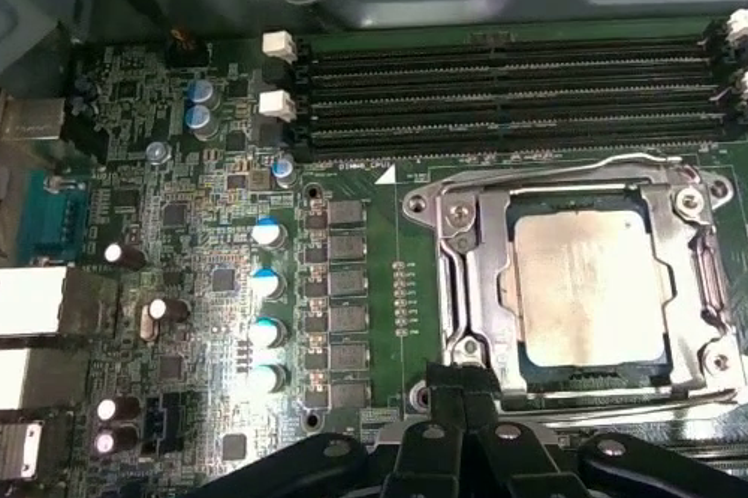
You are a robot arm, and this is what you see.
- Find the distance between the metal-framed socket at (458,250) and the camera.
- 17.9 cm
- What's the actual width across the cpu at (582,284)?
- 4.6 cm
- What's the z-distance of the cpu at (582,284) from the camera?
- 17.1 cm
